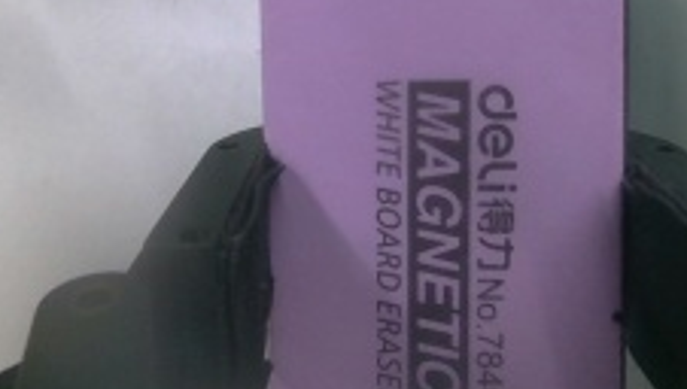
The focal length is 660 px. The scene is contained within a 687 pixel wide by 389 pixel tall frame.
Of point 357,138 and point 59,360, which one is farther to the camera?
point 357,138

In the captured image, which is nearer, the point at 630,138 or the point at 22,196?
the point at 630,138

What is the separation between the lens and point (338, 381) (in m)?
0.085

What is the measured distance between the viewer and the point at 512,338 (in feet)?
0.266

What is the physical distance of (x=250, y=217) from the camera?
7.6 centimetres

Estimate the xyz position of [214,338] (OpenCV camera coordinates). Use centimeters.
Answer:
(-1.3, 1.5, 7.1)

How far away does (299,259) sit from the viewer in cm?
8.5

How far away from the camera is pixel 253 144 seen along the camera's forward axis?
0.293ft

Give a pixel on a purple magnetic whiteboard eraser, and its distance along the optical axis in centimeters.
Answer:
[442,168], 7.9 centimeters

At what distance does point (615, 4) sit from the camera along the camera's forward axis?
74mm

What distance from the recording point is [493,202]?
7.9 centimetres

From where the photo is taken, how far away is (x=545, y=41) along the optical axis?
0.076 metres

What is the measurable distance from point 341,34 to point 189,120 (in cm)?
13.3

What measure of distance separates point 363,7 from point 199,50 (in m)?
0.148

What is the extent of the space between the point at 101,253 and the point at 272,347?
0.113m

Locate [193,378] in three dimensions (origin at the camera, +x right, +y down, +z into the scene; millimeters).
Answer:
(-16, 19, 73)

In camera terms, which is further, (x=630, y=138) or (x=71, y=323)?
(x=630, y=138)
